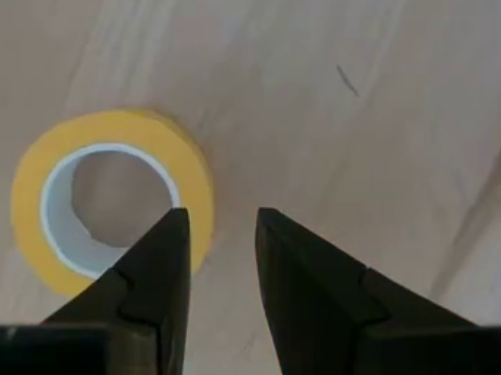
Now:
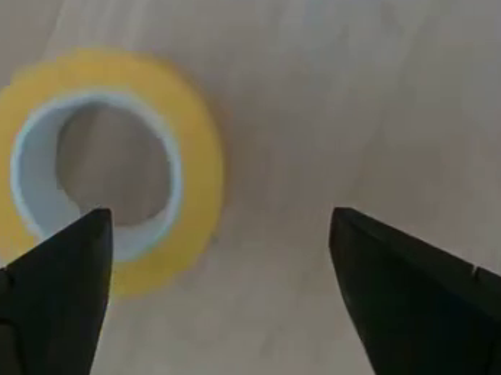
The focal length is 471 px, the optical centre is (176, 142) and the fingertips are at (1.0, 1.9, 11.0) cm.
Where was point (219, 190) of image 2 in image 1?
[211, 221]
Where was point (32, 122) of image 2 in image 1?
[60, 167]
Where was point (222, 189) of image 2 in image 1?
[214, 220]
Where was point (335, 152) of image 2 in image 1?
[304, 186]
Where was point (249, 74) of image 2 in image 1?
[236, 122]
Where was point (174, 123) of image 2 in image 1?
[176, 169]
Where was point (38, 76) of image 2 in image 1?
[65, 130]
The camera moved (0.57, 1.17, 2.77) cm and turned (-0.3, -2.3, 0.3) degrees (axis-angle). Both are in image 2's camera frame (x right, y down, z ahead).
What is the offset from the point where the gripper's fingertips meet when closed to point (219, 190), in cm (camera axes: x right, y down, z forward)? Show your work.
Same point in image 1: (211, 221)
Lens distortion: small
Corrected for the turn = (211, 221) rotated by (0.3, 2.3, -0.3) degrees = (230, 219)
Disparity in y = 219 - 190 = 29 px
Pixels from centre = 219 - 142 = 77 px
Depth = (focal length · move down - pixels from centre · move ahead) / disparity = (471 · 1.17 - 77 · 2.77) / 29 = (551.07 - 213.29) / 29 = 337.78 / 29 = 11.6 cm
Right of the camera = (x - centre x) · depth / focal length = (219 - 176) · 11.6 / 471 = 1.1 cm
Down from the camera = (y - centre y) · depth / focal length = (190 - 142) · 11.6 / 471 = 1.2 cm
Offset = (right, down, depth) - fingertips = (1.1, 1.2, 11.6) - (1.0, 1.9, 11.0) = (0.1, -0.7, 0.6) cm
Would the fingertips close on that exact spot? maybe
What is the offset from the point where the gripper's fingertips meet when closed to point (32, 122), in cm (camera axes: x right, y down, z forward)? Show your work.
Same point in image 1: (60, 167)
Lens distortion: small
Corrected for the turn = (60, 167) rotated by (0.3, 2.3, -0.3) degrees = (80, 165)
Disparity in x = 80 - 32 = 48 px
Pixels from centre = 80 - 176 = -96 px
Depth = (focal length · move right - pixels from centre · move ahead) / disparity = (471 · 0.57 - (-96) · 2.77) / 48 = (268.47 - (-265.92)) / 48 = 534.39 / 48 = 11.1 cm
Right of the camera = (x - centre x) · depth / focal length = (32 - 176) · 11.1 / 471 = -3.4 cm
Down from the camera = (y - centre y) · depth / focal length = (122 - 142) · 11.1 / 471 = -0.5 cm
Offset = (right, down, depth) - fingertips = (-3.4, -0.5, 11.1) - (1.0, 1.9, 11.0) = (-4.4, -2.4, 0.1) cm
Would the fingertips close on that exact spot? no
